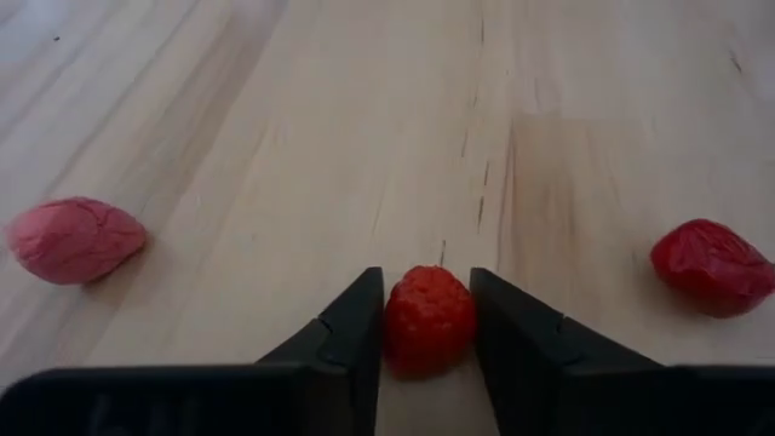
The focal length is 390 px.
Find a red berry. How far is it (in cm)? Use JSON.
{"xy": [430, 320], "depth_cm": 9.1}
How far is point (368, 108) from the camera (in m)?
0.15
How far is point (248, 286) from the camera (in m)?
0.12
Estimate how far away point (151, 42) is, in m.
0.19
